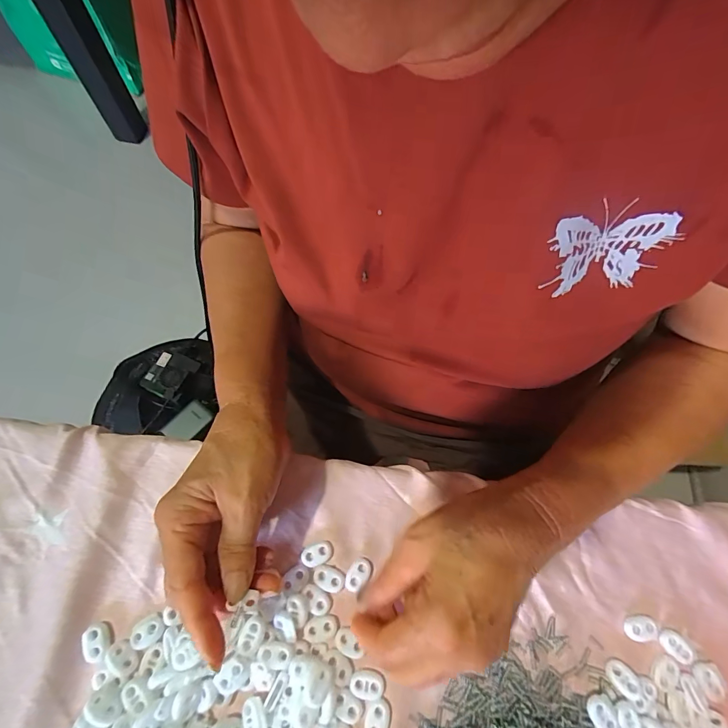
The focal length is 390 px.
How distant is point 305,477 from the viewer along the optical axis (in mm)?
309

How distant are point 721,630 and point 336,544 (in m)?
0.284

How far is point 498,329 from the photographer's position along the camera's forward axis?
0.250 m

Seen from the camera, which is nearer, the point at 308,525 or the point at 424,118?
the point at 424,118

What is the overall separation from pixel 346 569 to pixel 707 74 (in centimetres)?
32.7

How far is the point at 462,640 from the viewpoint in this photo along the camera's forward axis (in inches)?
7.83

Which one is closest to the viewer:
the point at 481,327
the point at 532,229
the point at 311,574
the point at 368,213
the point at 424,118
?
the point at 424,118

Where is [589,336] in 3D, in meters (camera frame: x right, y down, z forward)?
(0.143, -0.018, 0.245)

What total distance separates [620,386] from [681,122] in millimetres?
173

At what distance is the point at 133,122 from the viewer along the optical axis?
113.0 centimetres

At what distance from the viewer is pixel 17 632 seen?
0.260 m

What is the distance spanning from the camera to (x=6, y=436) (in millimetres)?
309

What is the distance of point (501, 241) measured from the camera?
203 millimetres

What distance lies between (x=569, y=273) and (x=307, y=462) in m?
0.228

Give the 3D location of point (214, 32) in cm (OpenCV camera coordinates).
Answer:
(-8.0, -17.8, 20.6)

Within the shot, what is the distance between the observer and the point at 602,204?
18.4 centimetres

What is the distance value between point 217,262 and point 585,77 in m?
0.297

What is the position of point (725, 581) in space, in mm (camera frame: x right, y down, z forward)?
(271, 164, 290)

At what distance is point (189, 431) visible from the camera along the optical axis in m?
0.611

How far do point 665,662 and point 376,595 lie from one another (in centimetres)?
20.9

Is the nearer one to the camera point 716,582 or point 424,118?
point 424,118

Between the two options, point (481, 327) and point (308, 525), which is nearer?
point (481, 327)

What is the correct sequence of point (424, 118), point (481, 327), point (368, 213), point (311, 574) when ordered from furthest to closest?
point (311, 574), point (481, 327), point (368, 213), point (424, 118)
